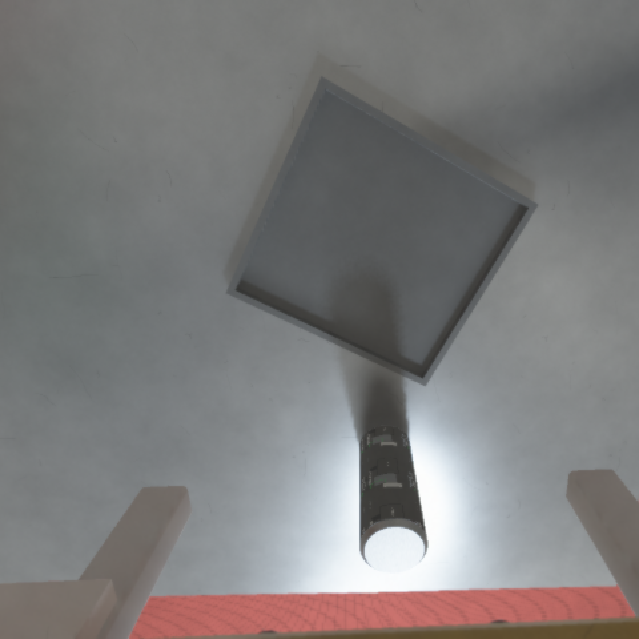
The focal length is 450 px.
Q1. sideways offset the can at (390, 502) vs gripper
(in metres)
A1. right 0.013

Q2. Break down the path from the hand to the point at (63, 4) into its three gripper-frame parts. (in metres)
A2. left 0.224, up 0.193, forward 0.291

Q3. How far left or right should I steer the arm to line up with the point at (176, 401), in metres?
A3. left 0.191

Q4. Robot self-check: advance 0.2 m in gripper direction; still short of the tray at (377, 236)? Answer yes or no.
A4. yes

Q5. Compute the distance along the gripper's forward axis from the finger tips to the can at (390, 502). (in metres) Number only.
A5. 0.182

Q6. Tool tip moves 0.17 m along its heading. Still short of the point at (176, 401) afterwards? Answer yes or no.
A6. yes

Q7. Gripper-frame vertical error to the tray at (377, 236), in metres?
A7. up 0.024

